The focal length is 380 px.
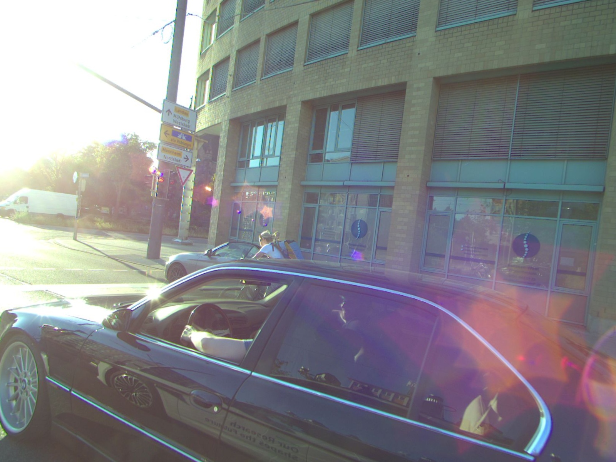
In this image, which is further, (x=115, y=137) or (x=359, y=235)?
(x=115, y=137)

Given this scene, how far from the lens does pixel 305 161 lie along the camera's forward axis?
53.3 feet

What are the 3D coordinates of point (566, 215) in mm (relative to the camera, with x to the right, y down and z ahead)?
(8763, -508, 13264)

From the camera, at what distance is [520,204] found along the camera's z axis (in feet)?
40.9

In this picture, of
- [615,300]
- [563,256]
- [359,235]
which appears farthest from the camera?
[359,235]

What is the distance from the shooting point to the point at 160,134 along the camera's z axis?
47.3 ft

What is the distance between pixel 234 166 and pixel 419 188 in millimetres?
10954

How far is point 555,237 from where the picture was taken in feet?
35.9

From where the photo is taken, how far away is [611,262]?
9672 millimetres

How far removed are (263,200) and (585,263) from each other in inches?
570

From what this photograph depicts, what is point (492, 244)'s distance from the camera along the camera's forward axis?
11759 mm

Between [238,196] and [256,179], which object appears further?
[238,196]

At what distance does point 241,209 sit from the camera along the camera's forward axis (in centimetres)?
1955

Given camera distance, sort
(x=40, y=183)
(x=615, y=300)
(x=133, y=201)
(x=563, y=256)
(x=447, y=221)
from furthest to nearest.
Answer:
(x=40, y=183) → (x=133, y=201) → (x=447, y=221) → (x=563, y=256) → (x=615, y=300)

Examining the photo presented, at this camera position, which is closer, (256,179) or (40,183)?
(256,179)

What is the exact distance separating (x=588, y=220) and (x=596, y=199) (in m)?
2.89

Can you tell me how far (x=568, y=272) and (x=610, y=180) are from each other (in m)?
2.50

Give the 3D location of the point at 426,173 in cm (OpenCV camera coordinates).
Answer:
(384, -178, 1257)

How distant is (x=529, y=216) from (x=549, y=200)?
9.89 ft

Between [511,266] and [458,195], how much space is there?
2588 millimetres

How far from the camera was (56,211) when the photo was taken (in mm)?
35445

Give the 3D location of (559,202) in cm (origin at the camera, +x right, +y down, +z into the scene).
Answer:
(703, -76, 1095)

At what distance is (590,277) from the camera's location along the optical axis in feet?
34.4
